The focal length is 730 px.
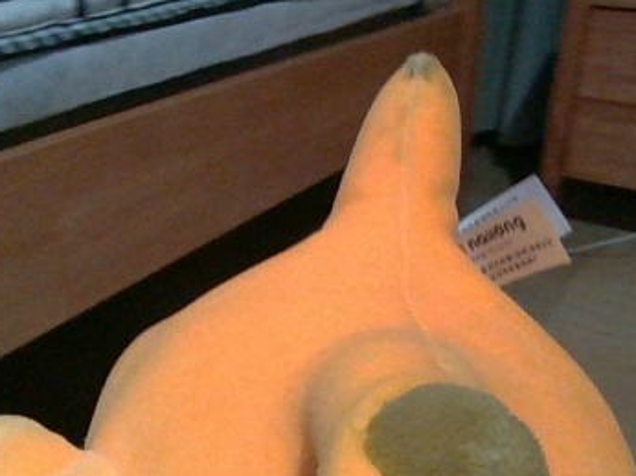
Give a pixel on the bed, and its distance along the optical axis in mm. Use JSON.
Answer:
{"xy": [54, 245], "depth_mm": 652}

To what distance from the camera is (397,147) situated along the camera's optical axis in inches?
8.02

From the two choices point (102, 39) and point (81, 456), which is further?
point (102, 39)

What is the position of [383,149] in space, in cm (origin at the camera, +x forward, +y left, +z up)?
(20.5, -1.8, 2.4)

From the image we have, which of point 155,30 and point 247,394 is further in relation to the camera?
point 155,30

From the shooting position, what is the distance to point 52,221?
0.648m

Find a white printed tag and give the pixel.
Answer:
(510, 230)

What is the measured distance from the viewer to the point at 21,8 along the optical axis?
63.8 centimetres

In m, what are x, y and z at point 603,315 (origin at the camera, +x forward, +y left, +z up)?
(1.236, -0.489, -0.133)

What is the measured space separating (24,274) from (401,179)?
1.698 ft

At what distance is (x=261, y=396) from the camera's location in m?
0.126

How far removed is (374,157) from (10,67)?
50.9 centimetres

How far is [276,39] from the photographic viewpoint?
87.2 cm

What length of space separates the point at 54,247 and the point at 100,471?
56.1 cm

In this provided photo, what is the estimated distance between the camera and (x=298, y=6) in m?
0.888

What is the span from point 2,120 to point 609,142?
4.294 ft

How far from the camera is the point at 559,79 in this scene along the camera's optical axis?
1.599m

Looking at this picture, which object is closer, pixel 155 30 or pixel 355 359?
pixel 355 359

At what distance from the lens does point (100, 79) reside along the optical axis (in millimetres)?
692

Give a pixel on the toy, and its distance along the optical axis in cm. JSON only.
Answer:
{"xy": [363, 410], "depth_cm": 7.6}
